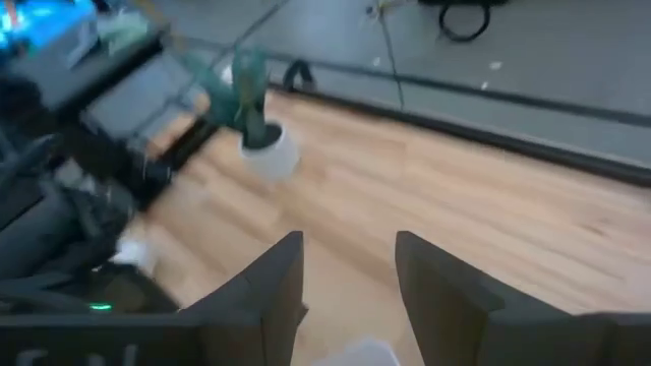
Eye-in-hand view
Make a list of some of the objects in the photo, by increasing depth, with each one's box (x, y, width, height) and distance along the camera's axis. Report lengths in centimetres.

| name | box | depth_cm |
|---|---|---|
| potted green plant | [180, 50, 119, 131] | 49.7 |
| white object | [238, 122, 61, 60] | 59.1 |
| black cable coil | [438, 1, 52, 42] | 219.4 |

